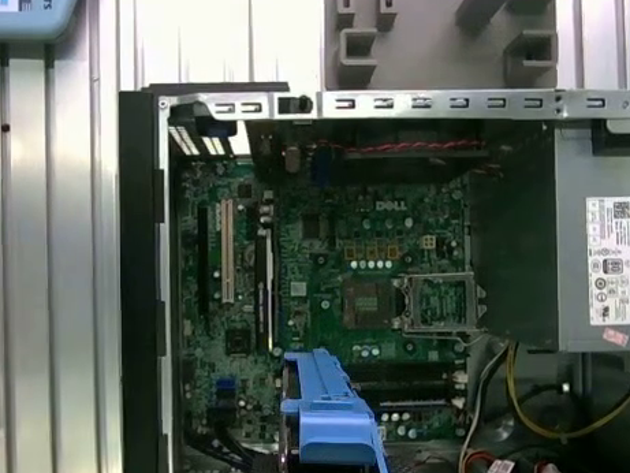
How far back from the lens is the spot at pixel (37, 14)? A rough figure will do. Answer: 449 mm
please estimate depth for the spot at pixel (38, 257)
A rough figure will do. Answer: 469 mm
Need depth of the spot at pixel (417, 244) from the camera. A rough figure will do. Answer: 472 mm
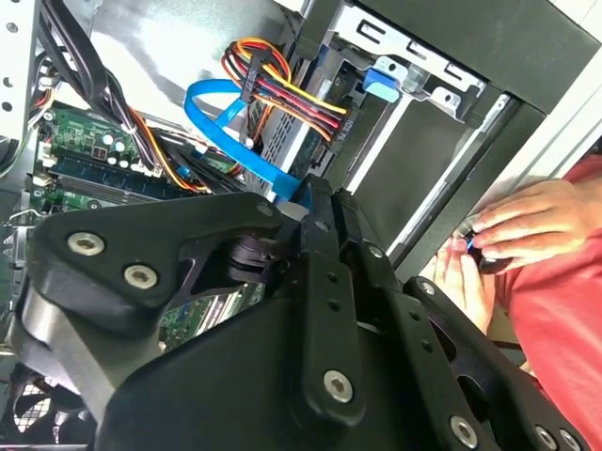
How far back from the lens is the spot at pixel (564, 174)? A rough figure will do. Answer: 459 mm
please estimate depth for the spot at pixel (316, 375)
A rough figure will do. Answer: 62 mm
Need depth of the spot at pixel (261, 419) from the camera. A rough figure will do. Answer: 59 mm
